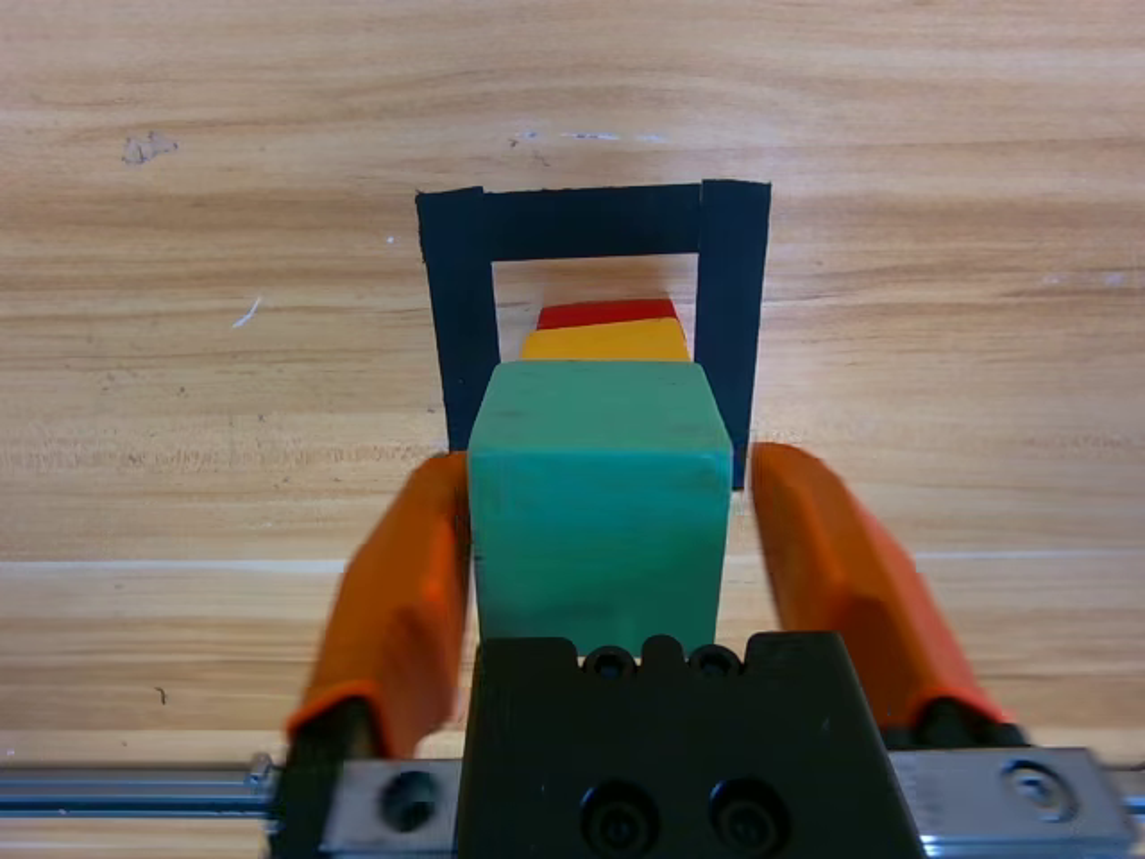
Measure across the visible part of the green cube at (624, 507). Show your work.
Physical span ≈ 4.1 cm
Edges: (471, 507), (729, 507)
Span in the image = 729 − 471 = 258 px
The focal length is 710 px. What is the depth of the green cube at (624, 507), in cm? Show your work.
Depth = focal length × physical span / span in the image = 710 × 4.1 / 258 = 11.3 cm
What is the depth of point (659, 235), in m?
0.208
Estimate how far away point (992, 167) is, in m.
0.197
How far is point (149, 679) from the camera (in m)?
0.295
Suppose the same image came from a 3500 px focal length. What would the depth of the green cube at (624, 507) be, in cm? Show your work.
Depth = focal length × physical span / span in the image = 3500 × 4.1 / 258 = 55.6 cm
